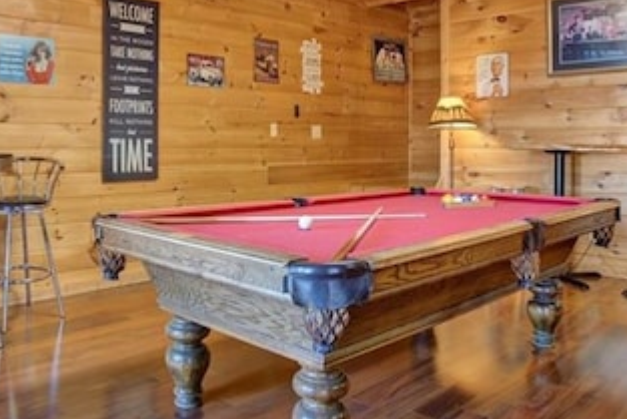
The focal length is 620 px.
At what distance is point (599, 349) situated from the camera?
10.3 feet

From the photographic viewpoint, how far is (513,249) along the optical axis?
7.47 feet

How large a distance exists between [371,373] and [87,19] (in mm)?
2845

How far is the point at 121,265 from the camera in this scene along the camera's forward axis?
88.0 inches

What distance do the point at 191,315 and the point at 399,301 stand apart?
73cm

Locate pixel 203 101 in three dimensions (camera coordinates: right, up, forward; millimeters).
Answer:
(-857, 840, 4691)

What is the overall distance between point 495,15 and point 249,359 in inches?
144

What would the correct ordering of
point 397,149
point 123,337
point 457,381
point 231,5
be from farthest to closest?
point 397,149
point 231,5
point 123,337
point 457,381

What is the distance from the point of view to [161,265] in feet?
6.89

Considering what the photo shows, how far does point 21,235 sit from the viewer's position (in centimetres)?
374

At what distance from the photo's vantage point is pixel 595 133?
4.79m

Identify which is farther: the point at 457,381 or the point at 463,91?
the point at 463,91

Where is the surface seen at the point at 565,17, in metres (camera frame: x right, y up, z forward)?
(1.92, 1.48, 4.78)

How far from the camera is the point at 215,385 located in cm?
263

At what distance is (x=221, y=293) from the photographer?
6.62 feet

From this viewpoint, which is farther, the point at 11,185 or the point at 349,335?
the point at 11,185

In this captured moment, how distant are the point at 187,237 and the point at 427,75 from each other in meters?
5.18

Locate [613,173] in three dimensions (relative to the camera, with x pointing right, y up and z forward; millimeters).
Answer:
(2191, 284, 4743)

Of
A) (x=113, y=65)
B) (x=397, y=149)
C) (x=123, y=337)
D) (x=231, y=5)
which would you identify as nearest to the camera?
(x=123, y=337)

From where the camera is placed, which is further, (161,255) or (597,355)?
(597,355)

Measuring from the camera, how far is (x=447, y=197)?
10.4 ft

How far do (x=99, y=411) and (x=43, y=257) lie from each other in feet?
6.01

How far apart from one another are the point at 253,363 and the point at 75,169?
75.5 inches
